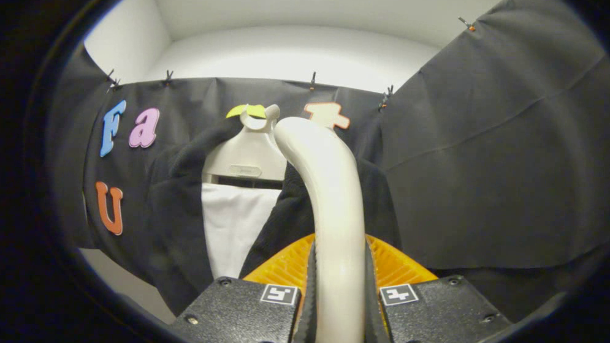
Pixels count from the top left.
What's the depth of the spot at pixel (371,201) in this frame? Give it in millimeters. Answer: 214 mm
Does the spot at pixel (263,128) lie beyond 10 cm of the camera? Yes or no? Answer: Yes
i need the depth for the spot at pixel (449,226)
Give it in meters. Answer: 0.371 m
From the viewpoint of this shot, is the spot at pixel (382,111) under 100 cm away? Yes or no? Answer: Yes
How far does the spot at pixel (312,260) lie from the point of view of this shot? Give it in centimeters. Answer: 10.6 cm
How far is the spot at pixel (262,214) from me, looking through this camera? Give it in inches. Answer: 8.5 in
